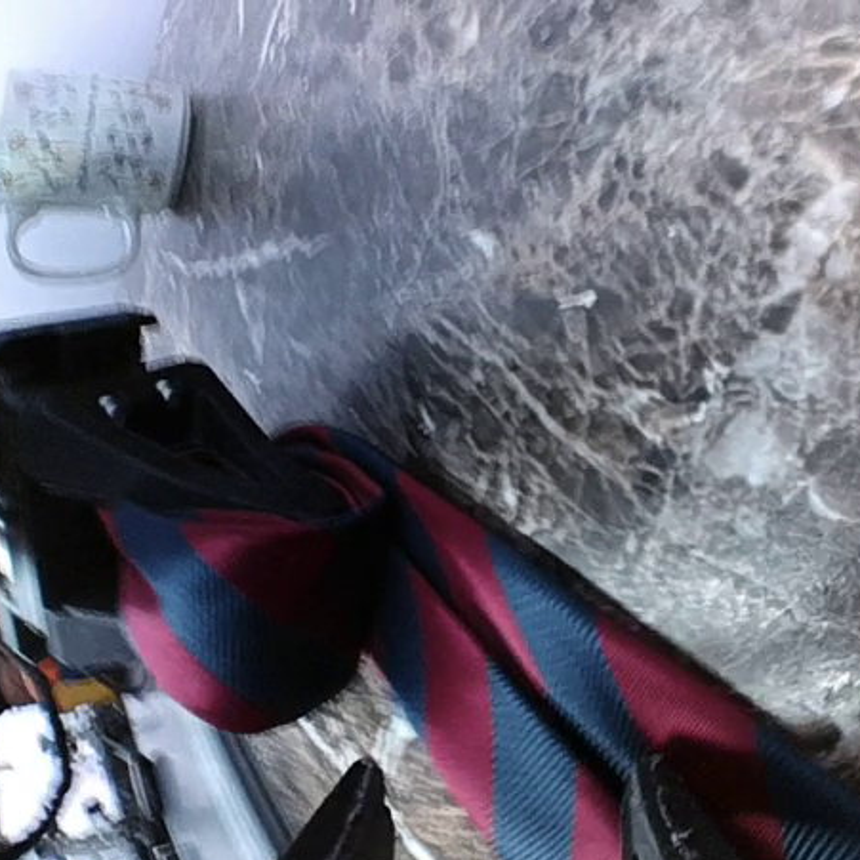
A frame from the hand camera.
Q1. Distance from the jaw tips to the patterned mug @ column 84, row 142 along the approach axis?
(A) 18.2 in
(B) 10.5 in
(C) 31.3 in
A1. B

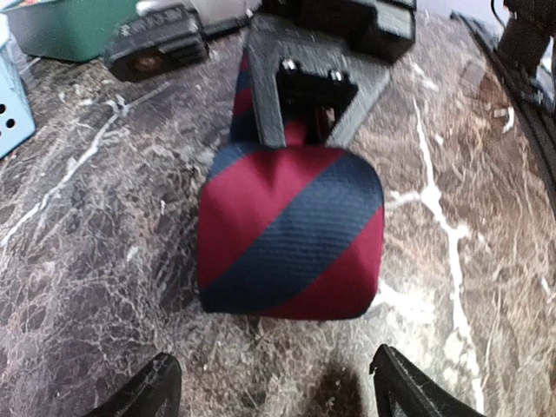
Q2. Distance from the jaw tips to the green tray @ column 61, row 29 along the approach axis?
(A) 8.0 in
(B) 4.7 in
A2. A

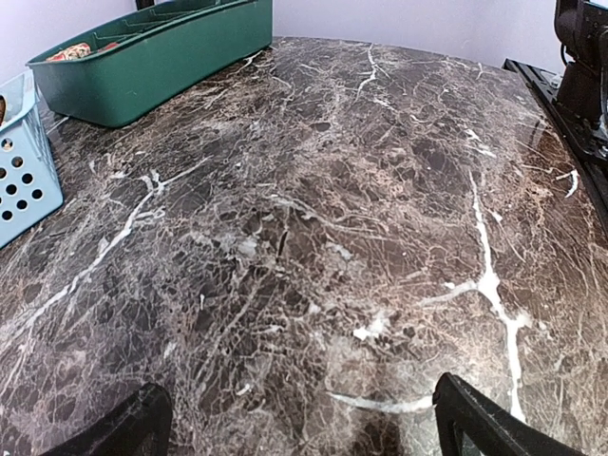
Q3. Distance from the jaw tips to the green tray @ column 174, row 43 along the approach axis?
(A) 10.7 in
(B) 20.8 in
A3. A

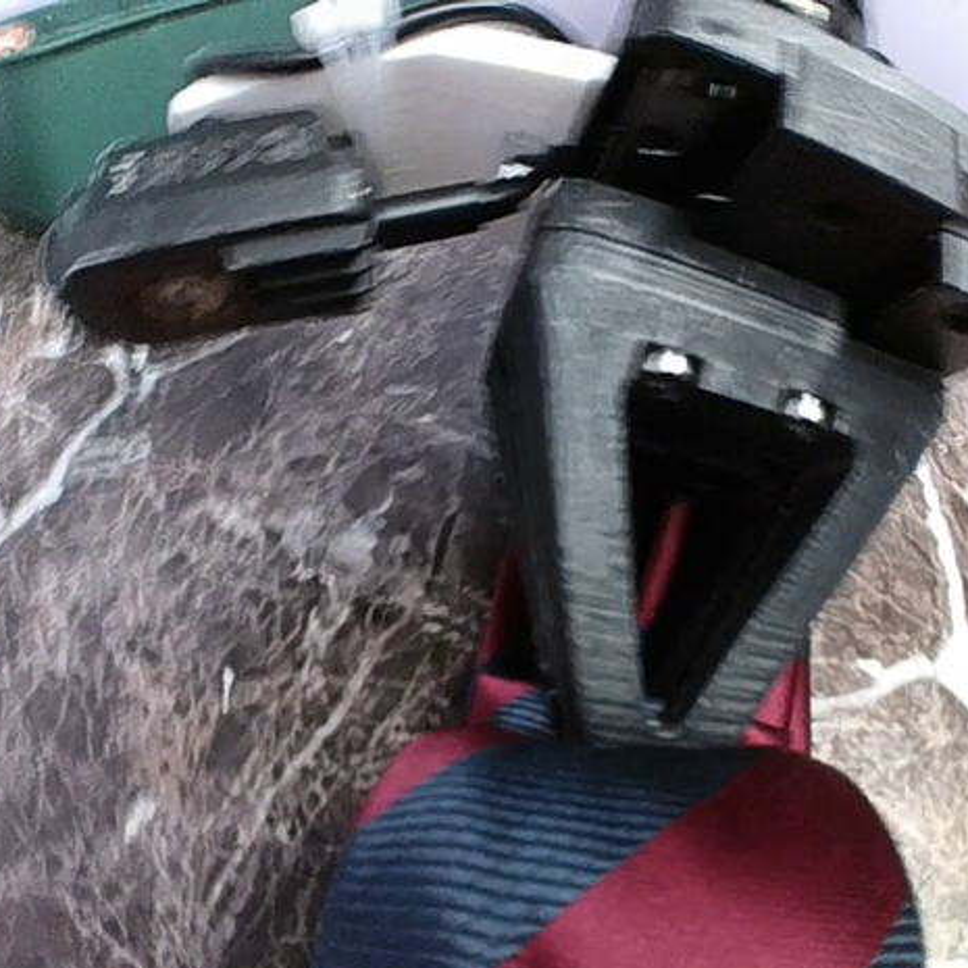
Q4. Distance from the jaw tips to the green tray @ column 28, row 119 along the approach axis?
(A) 20.3 in
(B) 6.3 in
(C) 36.2 in
(D) 11.3 in
A4. B

